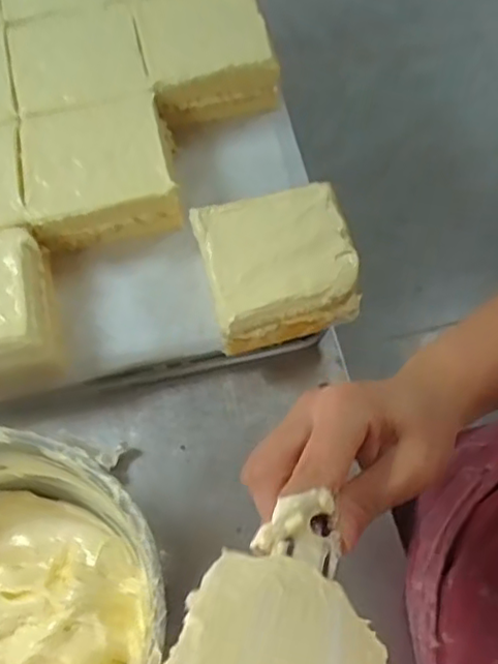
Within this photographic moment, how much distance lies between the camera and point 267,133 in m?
0.666

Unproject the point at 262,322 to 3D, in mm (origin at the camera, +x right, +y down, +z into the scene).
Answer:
(11, -8, 547)

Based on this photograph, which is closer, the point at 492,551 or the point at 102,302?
the point at 492,551

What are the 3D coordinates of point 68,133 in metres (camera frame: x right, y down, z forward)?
(-0.162, -0.178, 0.617)

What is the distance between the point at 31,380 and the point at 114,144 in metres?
0.222

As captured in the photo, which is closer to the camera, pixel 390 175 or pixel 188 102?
pixel 188 102

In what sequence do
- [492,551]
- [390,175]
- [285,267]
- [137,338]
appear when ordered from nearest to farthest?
[492,551] < [285,267] < [137,338] < [390,175]

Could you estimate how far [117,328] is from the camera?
2.007 ft

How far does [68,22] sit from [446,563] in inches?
23.38

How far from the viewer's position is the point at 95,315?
2.025 ft

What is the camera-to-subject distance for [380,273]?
1568 millimetres

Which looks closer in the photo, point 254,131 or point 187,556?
point 187,556

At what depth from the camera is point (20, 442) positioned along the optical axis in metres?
0.495

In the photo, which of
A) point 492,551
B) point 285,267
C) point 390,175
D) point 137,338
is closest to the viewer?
point 492,551

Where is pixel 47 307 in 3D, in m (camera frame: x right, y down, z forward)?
(-0.171, -0.020, 0.576)

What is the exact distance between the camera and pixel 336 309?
1.856 feet

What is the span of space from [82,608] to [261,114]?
475mm

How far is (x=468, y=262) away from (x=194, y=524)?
1.201m

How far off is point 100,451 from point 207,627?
425 millimetres

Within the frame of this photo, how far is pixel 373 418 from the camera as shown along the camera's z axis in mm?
297

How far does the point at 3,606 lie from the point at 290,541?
35.6 cm

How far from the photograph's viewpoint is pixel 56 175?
23.34 inches

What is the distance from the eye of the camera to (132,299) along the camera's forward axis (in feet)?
2.012
